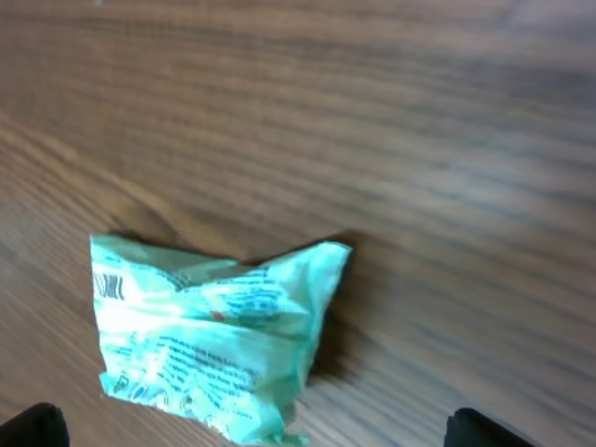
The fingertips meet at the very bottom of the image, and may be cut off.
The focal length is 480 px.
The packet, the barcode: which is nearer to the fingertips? packet
